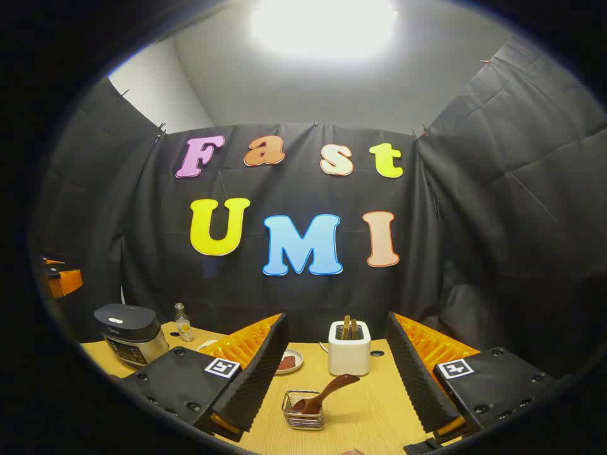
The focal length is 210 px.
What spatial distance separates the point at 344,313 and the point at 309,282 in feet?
0.787

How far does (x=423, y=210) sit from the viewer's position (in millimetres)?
943

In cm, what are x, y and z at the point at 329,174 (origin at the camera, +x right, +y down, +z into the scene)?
(13.5, -32.7, 106.0)

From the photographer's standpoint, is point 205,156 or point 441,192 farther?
point 205,156

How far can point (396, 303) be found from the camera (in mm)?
852

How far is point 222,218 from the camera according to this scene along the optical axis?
3.268ft

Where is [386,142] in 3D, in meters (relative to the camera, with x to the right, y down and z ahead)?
(0.522, -0.648, 1.143)

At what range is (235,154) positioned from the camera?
1.115 meters

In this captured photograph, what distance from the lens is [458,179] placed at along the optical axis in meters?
0.709

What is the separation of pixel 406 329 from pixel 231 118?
342.2cm

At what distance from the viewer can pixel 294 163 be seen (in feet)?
3.558

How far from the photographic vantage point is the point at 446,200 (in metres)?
0.821

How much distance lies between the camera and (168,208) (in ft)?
3.292

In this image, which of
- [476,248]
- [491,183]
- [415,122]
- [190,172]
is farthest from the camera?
[415,122]

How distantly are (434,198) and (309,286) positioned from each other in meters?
0.845

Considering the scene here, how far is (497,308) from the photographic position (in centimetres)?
41.8

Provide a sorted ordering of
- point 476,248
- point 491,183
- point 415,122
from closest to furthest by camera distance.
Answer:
1. point 491,183
2. point 476,248
3. point 415,122

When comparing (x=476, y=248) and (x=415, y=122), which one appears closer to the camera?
(x=476, y=248)

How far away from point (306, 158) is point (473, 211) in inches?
35.88

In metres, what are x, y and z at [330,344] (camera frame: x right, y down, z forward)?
(0.059, 0.366, 0.470)

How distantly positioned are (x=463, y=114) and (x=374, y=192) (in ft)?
2.281

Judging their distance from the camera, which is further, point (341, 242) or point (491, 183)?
point (341, 242)

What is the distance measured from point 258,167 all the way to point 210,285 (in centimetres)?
75.8
